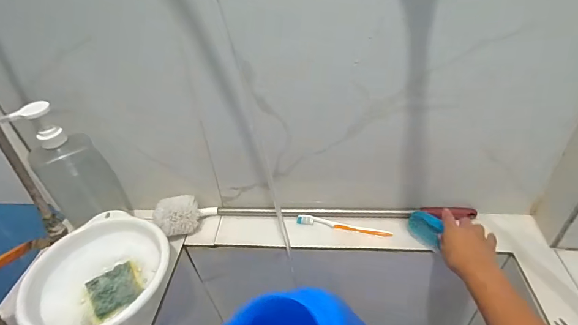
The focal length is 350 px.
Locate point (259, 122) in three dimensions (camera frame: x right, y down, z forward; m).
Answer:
(-0.047, -0.066, 0.566)

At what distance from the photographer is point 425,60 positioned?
18.85 inches

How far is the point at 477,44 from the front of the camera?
0.470m

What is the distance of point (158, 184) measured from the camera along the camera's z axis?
2.270ft

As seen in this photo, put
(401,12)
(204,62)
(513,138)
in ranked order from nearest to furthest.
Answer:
(401,12), (204,62), (513,138)

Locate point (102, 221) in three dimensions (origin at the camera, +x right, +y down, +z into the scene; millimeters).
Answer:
(-313, 99, 600)

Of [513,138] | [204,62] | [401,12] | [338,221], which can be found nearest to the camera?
[401,12]

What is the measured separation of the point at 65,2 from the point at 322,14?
1.199ft

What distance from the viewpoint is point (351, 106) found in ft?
1.753

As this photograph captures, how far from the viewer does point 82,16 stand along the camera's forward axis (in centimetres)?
51.8

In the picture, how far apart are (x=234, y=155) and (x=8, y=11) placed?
1.233ft

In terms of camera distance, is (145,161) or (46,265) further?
(145,161)

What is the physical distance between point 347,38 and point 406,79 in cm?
10.8

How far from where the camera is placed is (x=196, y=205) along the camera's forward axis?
661 millimetres

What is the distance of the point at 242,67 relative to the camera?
0.511m

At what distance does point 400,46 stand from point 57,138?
0.524m

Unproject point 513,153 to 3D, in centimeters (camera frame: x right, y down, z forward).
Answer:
(38.2, -1.5, 58.0)

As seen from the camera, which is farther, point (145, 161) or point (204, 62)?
point (145, 161)

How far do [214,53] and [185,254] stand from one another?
1.244 ft

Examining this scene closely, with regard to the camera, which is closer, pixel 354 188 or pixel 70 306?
pixel 70 306

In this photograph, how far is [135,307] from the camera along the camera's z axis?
1.580 feet

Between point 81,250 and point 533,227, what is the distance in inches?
30.60

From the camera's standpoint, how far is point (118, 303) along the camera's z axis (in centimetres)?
51.9
